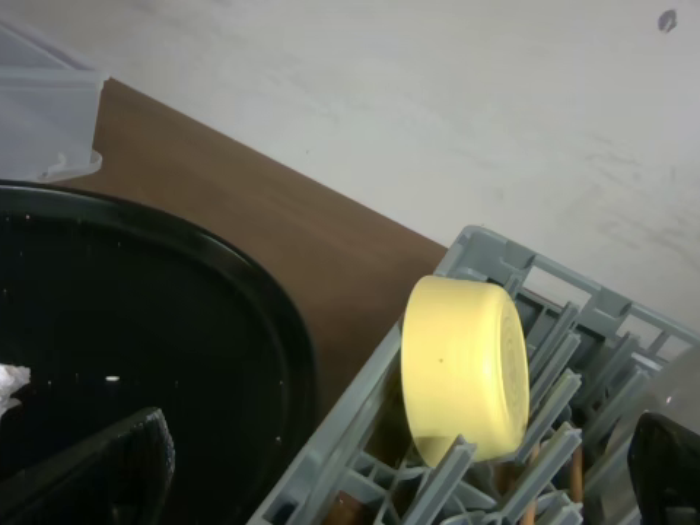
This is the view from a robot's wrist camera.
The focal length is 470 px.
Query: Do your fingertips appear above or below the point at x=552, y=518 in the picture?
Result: The fingertips appear above the point at x=552, y=518 in the picture.
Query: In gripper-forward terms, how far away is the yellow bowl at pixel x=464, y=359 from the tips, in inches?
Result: About 5.1 in, forward only.
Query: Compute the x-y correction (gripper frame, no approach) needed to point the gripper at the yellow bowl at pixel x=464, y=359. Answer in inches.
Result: The gripper should go 1.4 in to the right and 3.0 in down.
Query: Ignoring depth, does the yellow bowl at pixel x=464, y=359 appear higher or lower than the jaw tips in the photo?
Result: The yellow bowl at pixel x=464, y=359 is higher in the photo.
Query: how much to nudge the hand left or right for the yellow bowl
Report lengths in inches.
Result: That's 1.4 in to the right.
